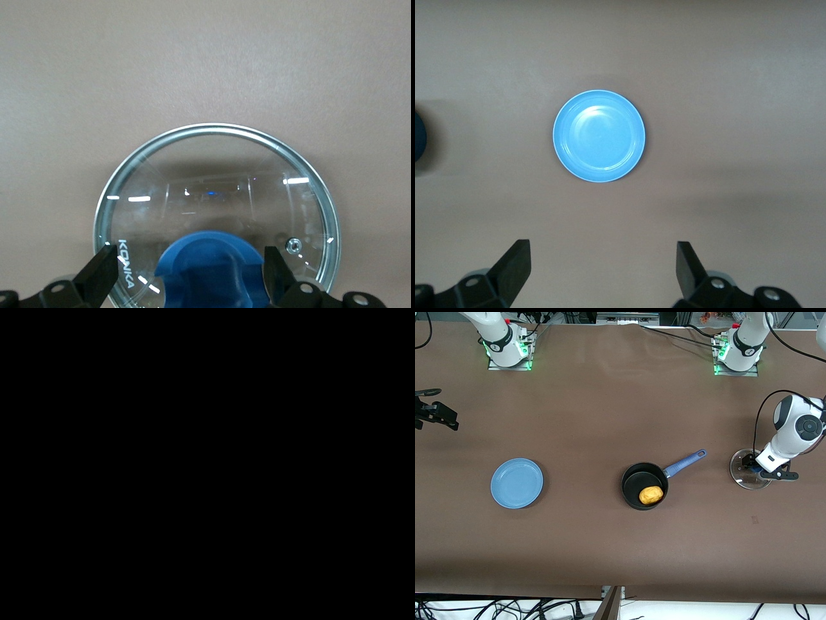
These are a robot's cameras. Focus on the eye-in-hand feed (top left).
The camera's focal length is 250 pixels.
For alignment with the blue knob near (212, 269), the direction of travel is right.
As far as I can tell, the blue knob near (212, 269) is 14 cm from the camera.
